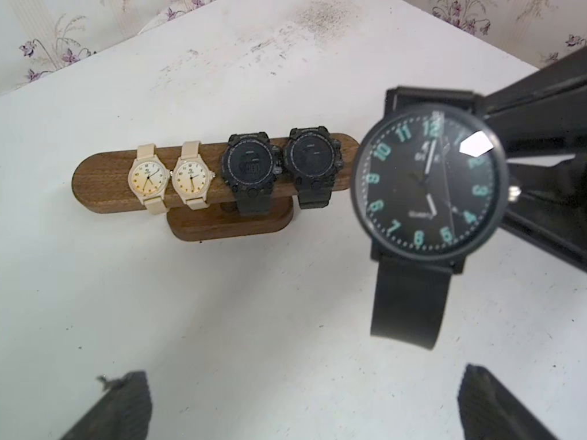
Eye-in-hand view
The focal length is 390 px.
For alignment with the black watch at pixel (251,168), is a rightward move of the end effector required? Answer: No.
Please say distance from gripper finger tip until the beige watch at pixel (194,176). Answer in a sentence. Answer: Measured from the fingertips, the beige watch at pixel (194,176) is 0.257 m away.
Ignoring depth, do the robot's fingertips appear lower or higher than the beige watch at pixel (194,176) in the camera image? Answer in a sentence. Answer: The robot's fingertips are lower in the camera image.
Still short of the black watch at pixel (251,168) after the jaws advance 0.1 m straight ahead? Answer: Yes.
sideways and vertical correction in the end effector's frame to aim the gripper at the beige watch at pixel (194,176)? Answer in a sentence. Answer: To line the gripper up with the beige watch at pixel (194,176) in its own frame, it should move 0.097 m to the left and 0.065 m down.
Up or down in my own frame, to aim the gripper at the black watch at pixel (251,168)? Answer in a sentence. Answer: In the gripper frame, pointing straight at the black watch at pixel (251,168) requires the gripper to move down.
